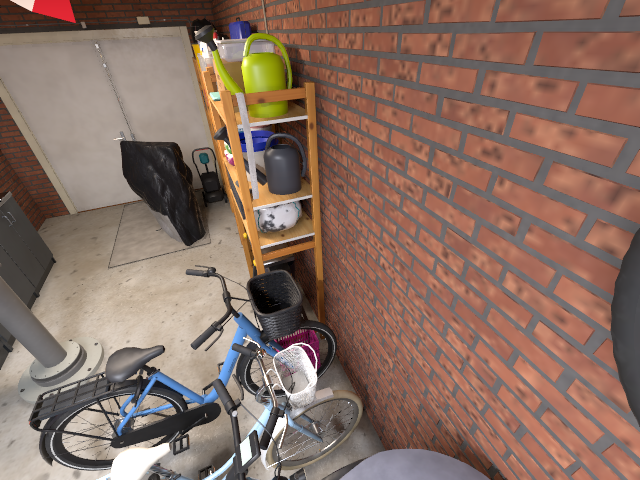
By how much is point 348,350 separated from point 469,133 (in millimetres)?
1658

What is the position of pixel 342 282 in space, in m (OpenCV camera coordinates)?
(0.133, 0.251, 1.780)

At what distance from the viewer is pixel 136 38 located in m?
3.700

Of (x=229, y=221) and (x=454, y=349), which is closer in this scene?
(x=454, y=349)

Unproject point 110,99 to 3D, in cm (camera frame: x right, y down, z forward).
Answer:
(-272.5, -182.8, 391.7)

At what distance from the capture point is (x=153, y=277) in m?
3.207

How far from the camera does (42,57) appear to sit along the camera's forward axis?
11.423 ft

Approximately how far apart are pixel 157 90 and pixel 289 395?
4.383 metres

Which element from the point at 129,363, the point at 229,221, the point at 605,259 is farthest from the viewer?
the point at 229,221

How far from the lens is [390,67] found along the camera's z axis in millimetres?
887

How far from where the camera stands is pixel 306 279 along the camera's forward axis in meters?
2.668

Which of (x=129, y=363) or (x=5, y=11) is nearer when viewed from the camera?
(x=129, y=363)

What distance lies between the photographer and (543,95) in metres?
0.525

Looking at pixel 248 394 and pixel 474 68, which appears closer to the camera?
pixel 474 68

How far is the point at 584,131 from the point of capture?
48.2 cm

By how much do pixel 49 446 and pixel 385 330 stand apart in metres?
1.772

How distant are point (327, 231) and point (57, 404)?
157.1 cm

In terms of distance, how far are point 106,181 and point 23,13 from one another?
1.961 m

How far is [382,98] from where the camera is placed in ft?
3.148

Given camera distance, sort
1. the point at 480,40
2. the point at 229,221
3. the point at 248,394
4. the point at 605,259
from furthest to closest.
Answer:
1. the point at 229,221
2. the point at 248,394
3. the point at 480,40
4. the point at 605,259

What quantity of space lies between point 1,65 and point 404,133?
486.3 centimetres

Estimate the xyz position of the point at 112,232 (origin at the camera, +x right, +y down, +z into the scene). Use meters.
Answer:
(-2.740, -0.099, 3.976)

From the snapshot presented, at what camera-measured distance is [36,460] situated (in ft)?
6.084
